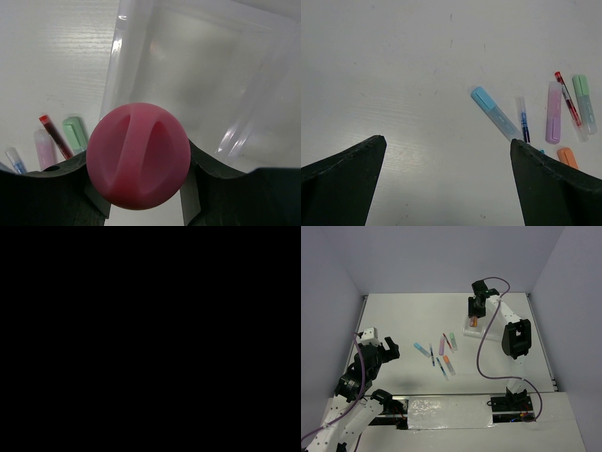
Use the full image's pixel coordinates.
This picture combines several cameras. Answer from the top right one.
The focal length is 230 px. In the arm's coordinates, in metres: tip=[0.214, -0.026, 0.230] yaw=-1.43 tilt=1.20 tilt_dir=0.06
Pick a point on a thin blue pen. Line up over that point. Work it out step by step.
Thin blue pen: at (524, 126)
Going straight down, the gripper lands at: (420, 169)
Error right in the picture ≈ 0.175 m
Error up in the picture ≈ 0.077 m
Picture right, in the arm's axes = (cos(yaw), sin(yaw)) = (cos(-1.43), sin(-1.43)) = (0.140, -0.990)
Picture up, in the arm's axes = (-sin(yaw), cos(yaw)) = (0.990, 0.140)
Move = error right · picture right + error up · picture up = 0.175 · (0.140, -0.990) + 0.077 · (0.990, 0.140) = (0.101, -0.162) m
Target = tip + move = (0.214, -0.026) + (0.101, -0.162) = (0.315, -0.188) m
Length of the move = √(0.101² + (-0.162)²) = 0.191 m
Already lined up (within 0.02 m)? 0.191 ≥ 0.02, so no
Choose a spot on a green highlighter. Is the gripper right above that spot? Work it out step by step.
Green highlighter: at (583, 99)
Going straight down, the gripper lands at: (420, 169)
Error right in the picture ≈ 0.298 m
Error up in the picture ≈ 0.138 m
Picture right, in the arm's axes = (cos(yaw), sin(yaw)) = (cos(-1.43), sin(-1.43)) = (0.140, -0.990)
Picture up, in the arm's axes = (-sin(yaw), cos(yaw)) = (0.990, 0.140)
Move = error right · picture right + error up · picture up = 0.298 · (0.140, -0.990) + 0.138 · (0.990, 0.140) = (0.178, -0.276) m
Target = tip + move = (0.214, -0.026) + (0.178, -0.276) = (0.392, -0.302) m
Length of the move = √(0.178² + (-0.276)²) = 0.328 m
Lined up (within 0.02 m)? 0.328 ≥ 0.02, so no
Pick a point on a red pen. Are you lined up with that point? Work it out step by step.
Red pen: at (568, 99)
Going straight down, the gripper lands at: (420, 169)
Error right in the picture ≈ 0.270 m
Error up in the picture ≈ 0.136 m
Picture right, in the arm's axes = (cos(yaw), sin(yaw)) = (cos(-1.43), sin(-1.43)) = (0.140, -0.990)
Picture up, in the arm's axes = (-sin(yaw), cos(yaw)) = (0.990, 0.140)
Move = error right · picture right + error up · picture up = 0.270 · (0.140, -0.990) + 0.136 · (0.990, 0.140) = (0.172, -0.248) m
Target = tip + move = (0.214, -0.026) + (0.172, -0.248) = (0.386, -0.274) m
Length of the move = √(0.172² + (-0.248)²) = 0.302 m
Lined up (within 0.02 m)? 0.302 ≥ 0.02, so no
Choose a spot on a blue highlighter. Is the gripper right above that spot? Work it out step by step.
Blue highlighter: at (494, 111)
Going straight down, the gripper lands at: (420, 169)
Error right in the picture ≈ 0.117 m
Error up in the picture ≈ 0.098 m
Picture right, in the arm's axes = (cos(yaw), sin(yaw)) = (cos(-1.43), sin(-1.43)) = (0.140, -0.990)
Picture up, in the arm's axes = (-sin(yaw), cos(yaw)) = (0.990, 0.140)
Move = error right · picture right + error up · picture up = 0.117 · (0.140, -0.990) + 0.098 · (0.990, 0.140) = (0.113, -0.102) m
Target = tip + move = (0.214, -0.026) + (0.113, -0.102) = (0.327, -0.128) m
Length of the move = √(0.113² + (-0.102)²) = 0.152 m
Lined up (within 0.02 m)? 0.152 ≥ 0.02, so no
